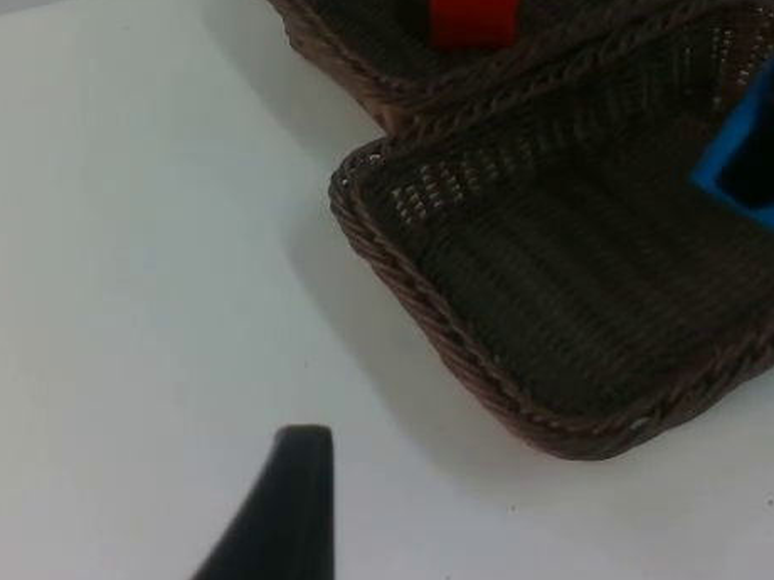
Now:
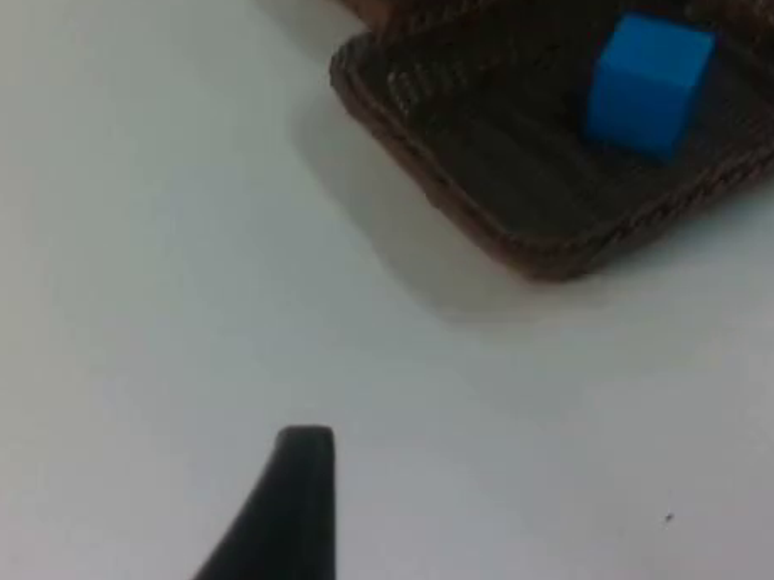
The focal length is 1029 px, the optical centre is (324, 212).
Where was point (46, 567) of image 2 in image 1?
out of view
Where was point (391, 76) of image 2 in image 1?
[396, 191]
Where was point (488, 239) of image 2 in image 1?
[511, 417]
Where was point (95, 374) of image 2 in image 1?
[71, 550]
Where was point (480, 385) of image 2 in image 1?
[499, 568]
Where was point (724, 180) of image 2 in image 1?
[770, 343]
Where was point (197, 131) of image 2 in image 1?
[183, 240]
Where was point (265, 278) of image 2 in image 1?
[259, 427]
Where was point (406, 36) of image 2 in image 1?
[413, 148]
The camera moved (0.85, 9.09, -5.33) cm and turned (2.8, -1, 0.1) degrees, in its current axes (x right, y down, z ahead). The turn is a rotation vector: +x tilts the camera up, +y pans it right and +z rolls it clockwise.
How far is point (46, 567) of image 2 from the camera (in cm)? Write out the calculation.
Match in image 1: out of view, so can't triangulate
Estimated depth ≈ 43.2 cm
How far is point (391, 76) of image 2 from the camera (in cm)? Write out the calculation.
Match in image 1: (396, 191)
Lens distortion: small
With the camera's turn undone = (396, 191) rotated by (-2.8, 1, -0.1) degrees = (414, 241)
Disparity in y = 241 − 76 = 165 px
Pixels from centre = 241 − 212 = 29 px
Depth = (focal length × move down − pixels from centre × move ahead) ÷ disparity = (1029 × 9.09 − 29 × (-5.33)) ÷ 165 = (9353.61 − (-154.57)) ÷ 165 = 9508.18 ÷ 165 = 57.6 cm
